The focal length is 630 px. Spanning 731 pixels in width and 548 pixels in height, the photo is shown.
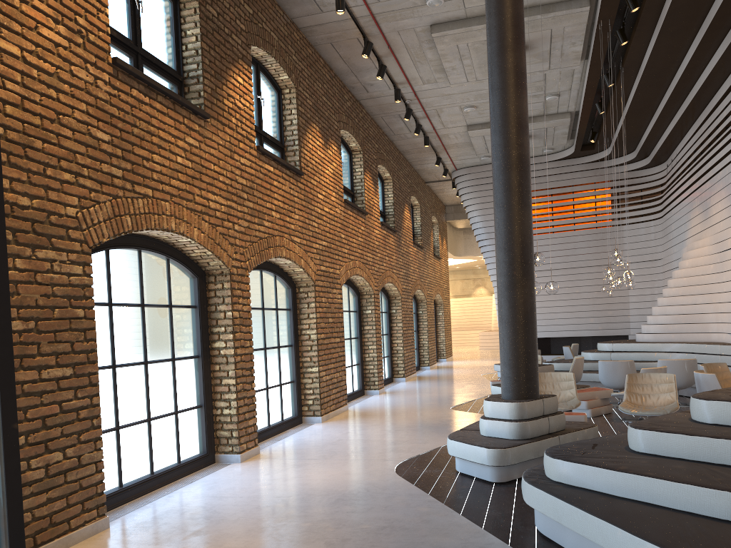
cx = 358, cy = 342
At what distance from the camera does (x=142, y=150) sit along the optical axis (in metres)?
5.67

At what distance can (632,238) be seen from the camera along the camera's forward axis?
17.2 metres

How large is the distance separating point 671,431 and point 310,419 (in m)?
6.58

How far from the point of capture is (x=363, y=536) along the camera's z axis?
455 centimetres

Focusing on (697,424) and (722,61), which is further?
(722,61)

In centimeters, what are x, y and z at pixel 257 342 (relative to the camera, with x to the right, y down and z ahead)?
(-140, 1, 872)

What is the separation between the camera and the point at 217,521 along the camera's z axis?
5.06m

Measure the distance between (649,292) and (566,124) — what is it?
524 centimetres

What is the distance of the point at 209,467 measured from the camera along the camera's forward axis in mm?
7146

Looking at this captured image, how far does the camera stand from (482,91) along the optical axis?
1277cm

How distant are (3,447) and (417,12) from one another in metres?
8.89

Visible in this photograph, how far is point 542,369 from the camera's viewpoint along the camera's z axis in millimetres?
10403

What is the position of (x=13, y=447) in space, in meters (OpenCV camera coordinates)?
(-1.51, 0.46, 2.75)

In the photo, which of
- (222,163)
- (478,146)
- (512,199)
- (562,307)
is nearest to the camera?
(512,199)

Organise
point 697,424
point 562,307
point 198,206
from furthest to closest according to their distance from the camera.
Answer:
1. point 562,307
2. point 198,206
3. point 697,424

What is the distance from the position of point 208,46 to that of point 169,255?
94.8 inches

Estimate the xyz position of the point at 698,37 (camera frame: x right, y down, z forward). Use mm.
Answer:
(5200, -4656, 9617)

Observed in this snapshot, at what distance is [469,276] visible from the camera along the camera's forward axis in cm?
3967

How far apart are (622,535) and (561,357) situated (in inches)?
564

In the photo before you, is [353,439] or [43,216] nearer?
[43,216]

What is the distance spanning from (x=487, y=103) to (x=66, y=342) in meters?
11.3

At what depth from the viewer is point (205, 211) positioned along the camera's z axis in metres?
6.73
